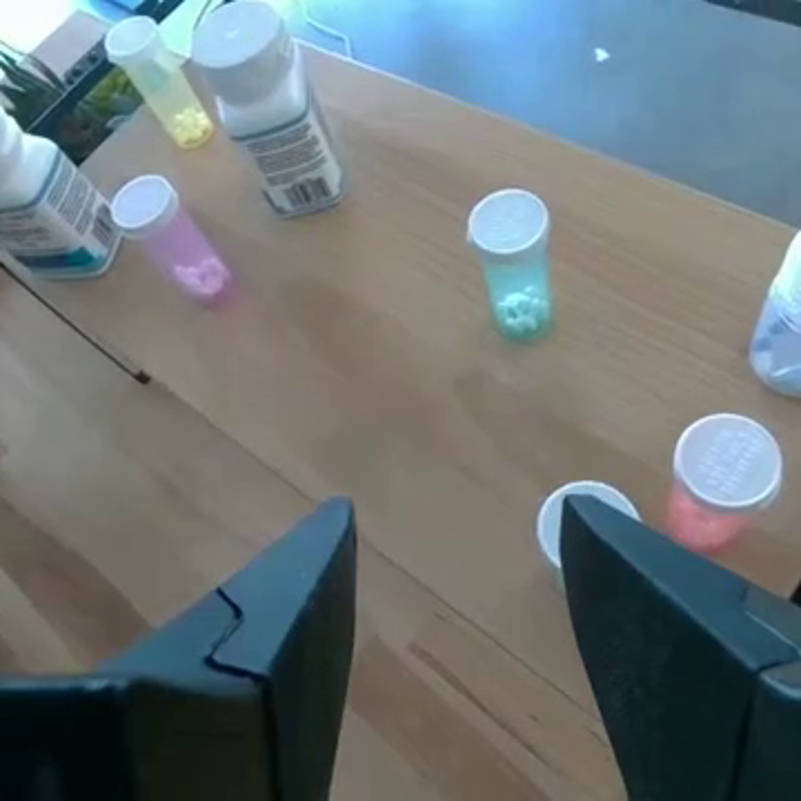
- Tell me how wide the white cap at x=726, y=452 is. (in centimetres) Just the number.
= 2.6
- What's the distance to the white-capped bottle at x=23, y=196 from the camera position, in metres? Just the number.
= 0.310
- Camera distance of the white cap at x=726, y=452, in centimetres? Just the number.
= 19.2
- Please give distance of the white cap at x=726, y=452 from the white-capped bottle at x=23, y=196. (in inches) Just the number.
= 11.6
